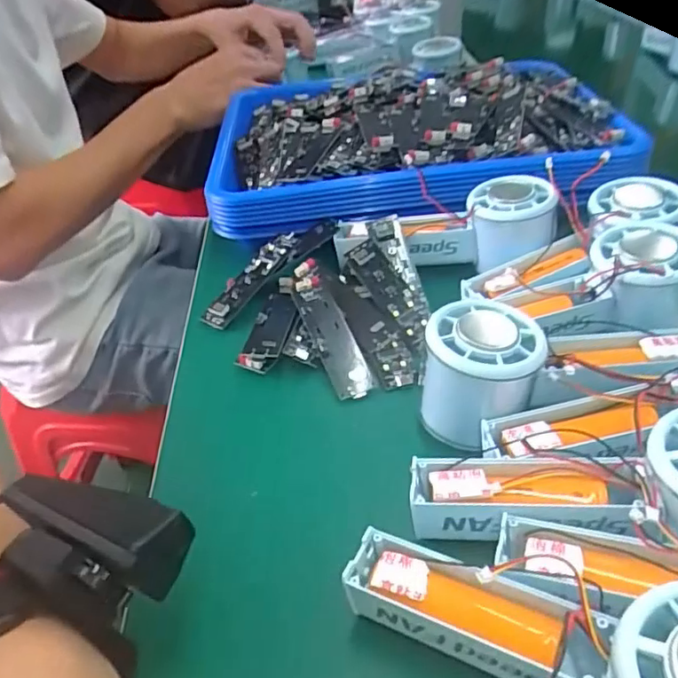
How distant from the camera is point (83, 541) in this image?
8.08 inches

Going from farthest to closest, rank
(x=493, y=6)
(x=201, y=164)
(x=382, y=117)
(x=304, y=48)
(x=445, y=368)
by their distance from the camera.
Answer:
(x=493, y=6) → (x=201, y=164) → (x=304, y=48) → (x=382, y=117) → (x=445, y=368)

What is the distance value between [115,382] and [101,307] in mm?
93

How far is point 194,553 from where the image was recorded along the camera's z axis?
0.519 meters

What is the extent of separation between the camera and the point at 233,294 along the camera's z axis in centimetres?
41.2

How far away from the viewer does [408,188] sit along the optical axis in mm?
440

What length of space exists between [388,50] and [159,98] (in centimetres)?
36.7

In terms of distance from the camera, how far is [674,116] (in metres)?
0.775

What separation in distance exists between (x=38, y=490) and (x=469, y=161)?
1.185 feet

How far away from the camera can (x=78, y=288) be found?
0.665m

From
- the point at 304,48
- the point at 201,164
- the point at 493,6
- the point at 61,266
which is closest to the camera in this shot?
the point at 61,266

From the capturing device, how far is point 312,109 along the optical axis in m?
0.533

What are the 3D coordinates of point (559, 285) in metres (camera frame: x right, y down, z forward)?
(0.131, -0.032, 0.351)

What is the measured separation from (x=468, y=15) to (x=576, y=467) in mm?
1289

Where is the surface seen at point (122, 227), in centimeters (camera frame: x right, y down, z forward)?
(-27.6, -14.2, 75.6)

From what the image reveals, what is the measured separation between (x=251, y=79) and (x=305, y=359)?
1.349 ft

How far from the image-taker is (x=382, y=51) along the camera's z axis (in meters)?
0.802

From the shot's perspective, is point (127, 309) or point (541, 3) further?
point (541, 3)

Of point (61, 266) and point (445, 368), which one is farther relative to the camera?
point (61, 266)

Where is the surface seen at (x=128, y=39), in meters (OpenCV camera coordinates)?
(-0.287, -0.408, 0.806)

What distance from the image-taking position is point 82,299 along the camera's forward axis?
0.666m

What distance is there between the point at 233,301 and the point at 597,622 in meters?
0.293

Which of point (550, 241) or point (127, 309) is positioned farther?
point (127, 309)
